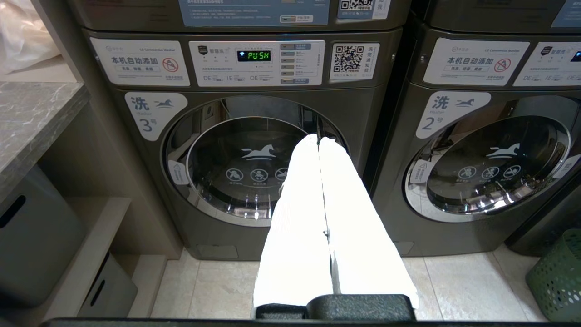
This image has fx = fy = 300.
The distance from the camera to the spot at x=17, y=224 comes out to 0.68m.
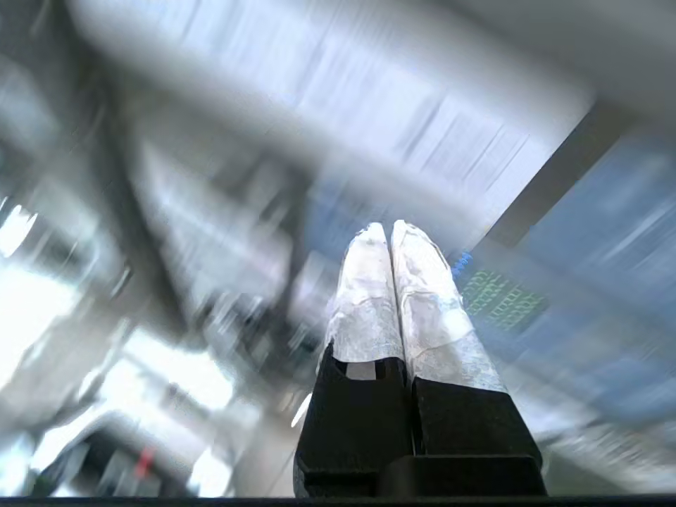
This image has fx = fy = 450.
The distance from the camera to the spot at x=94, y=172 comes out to 0.57m.
